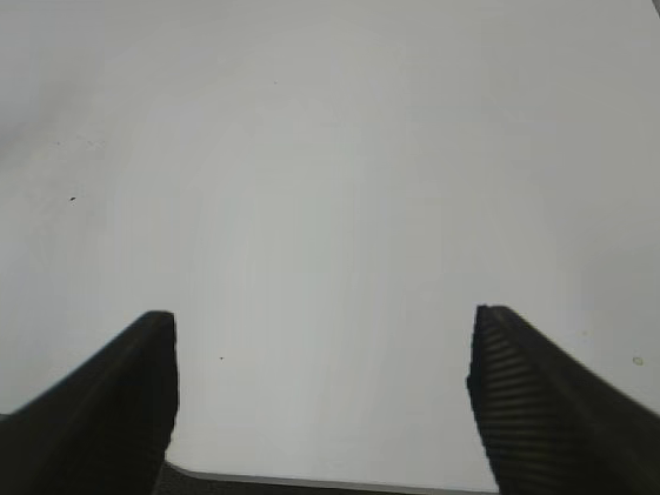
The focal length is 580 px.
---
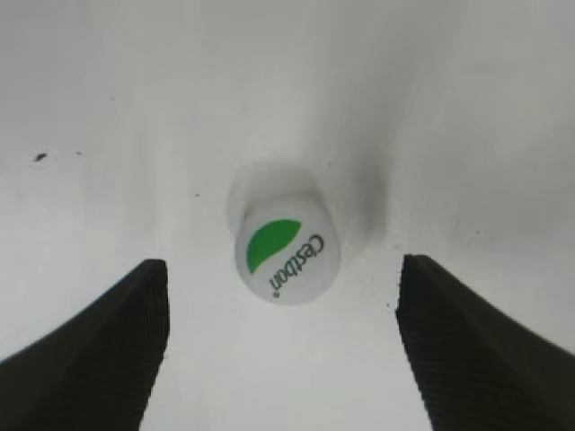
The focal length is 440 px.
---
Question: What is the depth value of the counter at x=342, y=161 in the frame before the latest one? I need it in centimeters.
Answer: 45.1 centimetres

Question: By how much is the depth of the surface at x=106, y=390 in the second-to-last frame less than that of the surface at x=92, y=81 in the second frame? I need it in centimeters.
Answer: 3.9 centimetres

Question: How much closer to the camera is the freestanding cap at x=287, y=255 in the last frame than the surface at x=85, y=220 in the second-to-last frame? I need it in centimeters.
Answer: 29.4 centimetres

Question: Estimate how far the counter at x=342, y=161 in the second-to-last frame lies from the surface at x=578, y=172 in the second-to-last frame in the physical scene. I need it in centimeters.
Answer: 18.3 centimetres

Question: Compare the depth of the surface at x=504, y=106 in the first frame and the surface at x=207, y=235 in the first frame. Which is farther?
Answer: the surface at x=504, y=106 in the first frame

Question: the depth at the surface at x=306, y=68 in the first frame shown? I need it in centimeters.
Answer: 51.0 centimetres

